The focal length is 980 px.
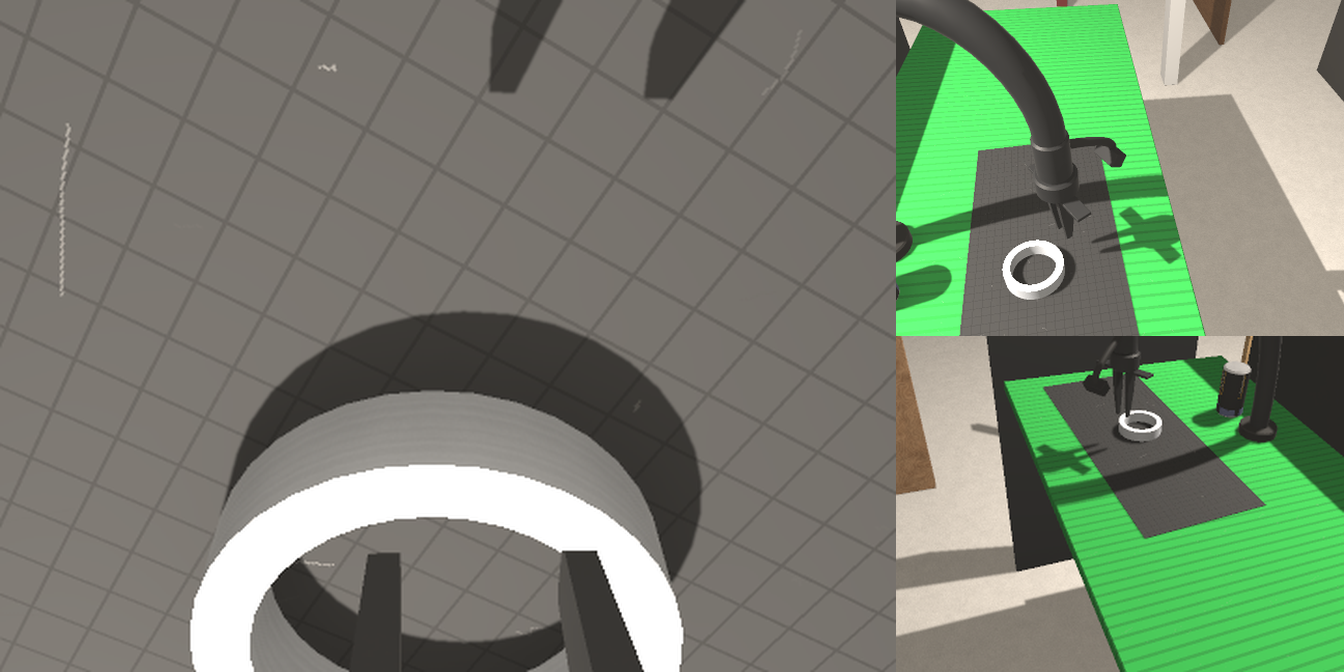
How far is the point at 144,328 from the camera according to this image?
0.618ft

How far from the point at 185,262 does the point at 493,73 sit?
66 millimetres

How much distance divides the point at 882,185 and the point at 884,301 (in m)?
0.024

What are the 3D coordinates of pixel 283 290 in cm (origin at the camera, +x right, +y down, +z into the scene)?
(-3.1, -0.9, 18.4)

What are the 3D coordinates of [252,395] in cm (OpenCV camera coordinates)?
(-3.9, 1.2, 19.6)

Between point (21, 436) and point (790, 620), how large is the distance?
176 mm

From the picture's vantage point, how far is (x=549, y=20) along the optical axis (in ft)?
0.524

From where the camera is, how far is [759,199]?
175mm

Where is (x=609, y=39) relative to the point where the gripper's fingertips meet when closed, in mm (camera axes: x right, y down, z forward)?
(22, -81, 28)

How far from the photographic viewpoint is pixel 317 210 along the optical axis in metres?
0.176

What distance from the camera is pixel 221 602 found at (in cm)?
19.2

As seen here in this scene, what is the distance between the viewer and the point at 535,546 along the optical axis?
0.710 feet

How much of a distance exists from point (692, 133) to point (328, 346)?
0.256 feet

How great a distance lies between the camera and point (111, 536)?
0.215m

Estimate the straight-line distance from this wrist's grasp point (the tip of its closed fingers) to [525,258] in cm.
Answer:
6.7

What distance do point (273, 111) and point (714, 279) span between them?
3.37 inches

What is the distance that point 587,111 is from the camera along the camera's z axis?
0.167 m

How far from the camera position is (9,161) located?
0.562ft

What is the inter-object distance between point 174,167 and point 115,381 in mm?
49

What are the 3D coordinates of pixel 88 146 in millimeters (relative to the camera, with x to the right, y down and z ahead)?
(-63, -33, 170)
